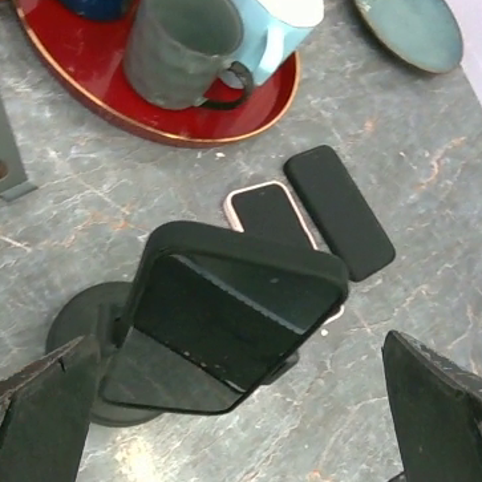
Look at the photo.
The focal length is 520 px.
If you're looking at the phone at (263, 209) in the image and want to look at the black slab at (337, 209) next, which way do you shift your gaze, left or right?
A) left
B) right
B)

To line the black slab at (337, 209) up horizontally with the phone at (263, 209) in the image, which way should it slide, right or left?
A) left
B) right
A)

